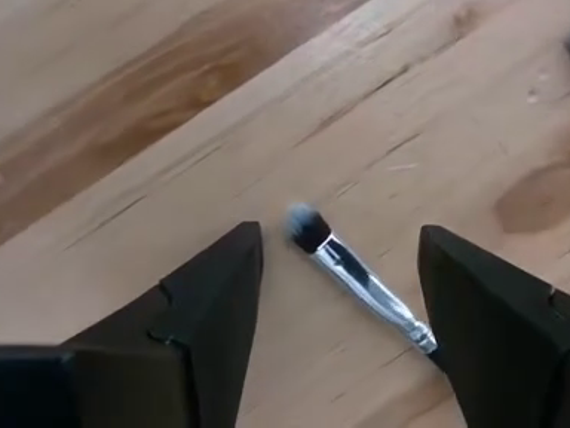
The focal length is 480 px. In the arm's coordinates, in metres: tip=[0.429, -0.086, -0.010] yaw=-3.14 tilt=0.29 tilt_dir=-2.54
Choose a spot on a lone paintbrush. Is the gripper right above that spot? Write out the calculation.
Lone paintbrush: pixel (359, 278)
Spot straight below the gripper: (329, 239)
Error right in the picture ~ 0.008 m
Error up in the picture ~ -0.010 m
Picture right, in the arm's axes = (cos(yaw), sin(yaw)) = (cos(-3.14), sin(-3.14)) = (-1.000, -0.002)
Picture up, in the arm's axes = (-sin(yaw), cos(yaw)) = (0.002, -1.000)
Move = error right * picture right + error up * picture up = 0.008 * (-1.000, -0.002) + (-0.010) * (0.002, -1.000) = (-0.008, 0.010) m
Target = tip + move = (0.429, -0.086) + (-0.008, 0.010) = (0.421, -0.076) m
Length of the move = sqrt((-0.008)**2 + 0.010**2) = 0.013 m
Lined up (within 0.02 m)? 0.013 < 0.02, so yes
